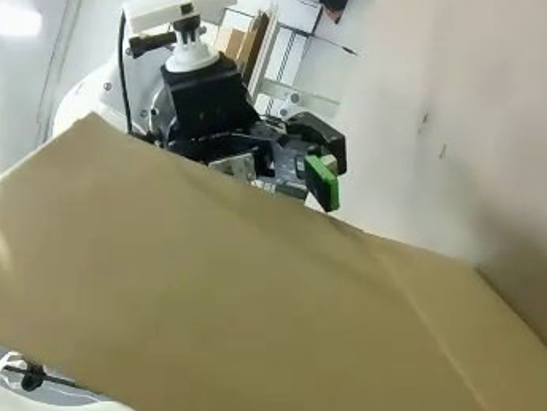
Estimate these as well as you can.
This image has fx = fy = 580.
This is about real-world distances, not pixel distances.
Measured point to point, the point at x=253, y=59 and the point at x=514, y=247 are 6 ft apart.
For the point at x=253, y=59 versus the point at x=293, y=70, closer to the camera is the point at x=253, y=59.
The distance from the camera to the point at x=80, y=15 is 17 ft.
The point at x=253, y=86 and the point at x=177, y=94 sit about 5 ft from each other.
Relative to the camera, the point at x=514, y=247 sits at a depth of 1 ft.
